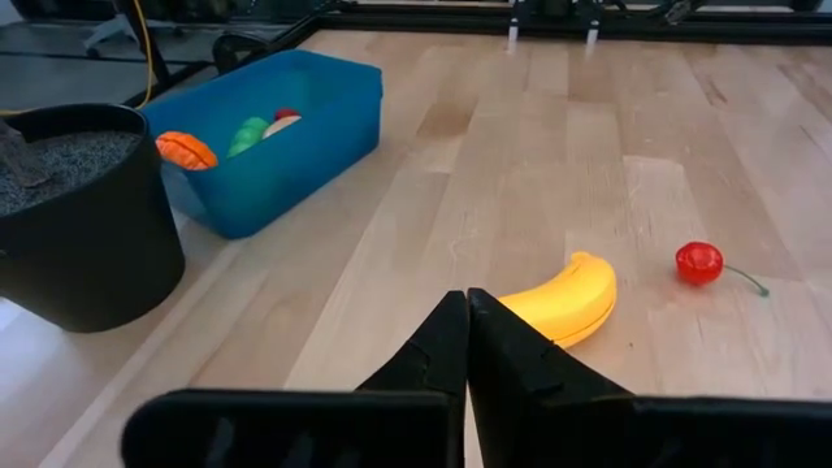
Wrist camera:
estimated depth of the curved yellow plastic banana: 212 millimetres
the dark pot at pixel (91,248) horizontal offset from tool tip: Left: 177 millimetres
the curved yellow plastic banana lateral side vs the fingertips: Right
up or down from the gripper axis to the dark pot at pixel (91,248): Down
